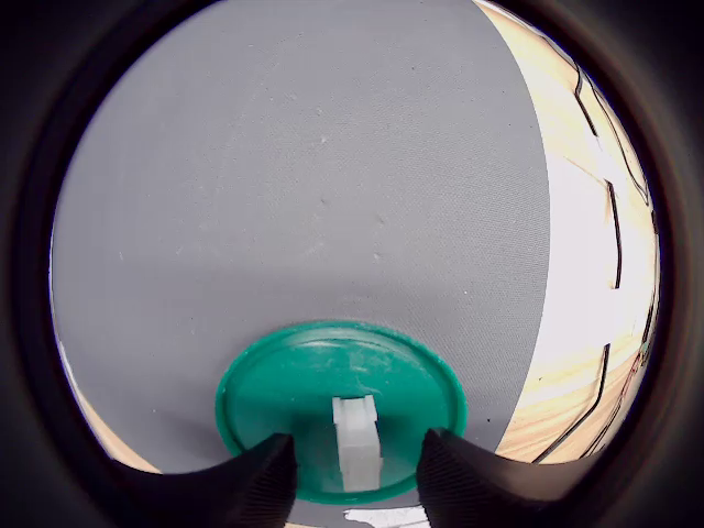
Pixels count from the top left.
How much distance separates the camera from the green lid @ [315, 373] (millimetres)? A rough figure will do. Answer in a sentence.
The z-distance from the camera to the green lid @ [315, 373] is 86 millimetres.
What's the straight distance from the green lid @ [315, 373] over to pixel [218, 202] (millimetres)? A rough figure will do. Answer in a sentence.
The real-world distance between the green lid @ [315, 373] and pixel [218, 202] is approximately 59 millimetres.
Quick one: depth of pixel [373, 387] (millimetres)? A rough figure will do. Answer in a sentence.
The camera depth at pixel [373, 387] is 88 millimetres.
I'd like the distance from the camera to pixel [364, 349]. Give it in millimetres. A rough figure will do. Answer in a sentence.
From where the picture was taken, pixel [364, 349] is about 86 millimetres away.
